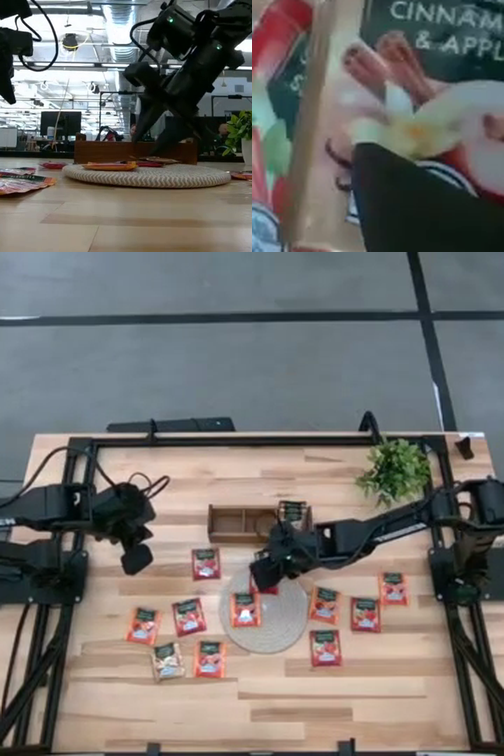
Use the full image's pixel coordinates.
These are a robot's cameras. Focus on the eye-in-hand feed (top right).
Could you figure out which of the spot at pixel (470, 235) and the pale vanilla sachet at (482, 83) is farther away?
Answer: The pale vanilla sachet at (482, 83)
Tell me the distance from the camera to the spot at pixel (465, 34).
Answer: ~4.6 inches
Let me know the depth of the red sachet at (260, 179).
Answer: ~5.3 inches
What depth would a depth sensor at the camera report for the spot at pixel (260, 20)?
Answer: ~5.4 inches
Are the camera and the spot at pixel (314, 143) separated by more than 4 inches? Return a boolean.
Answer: True
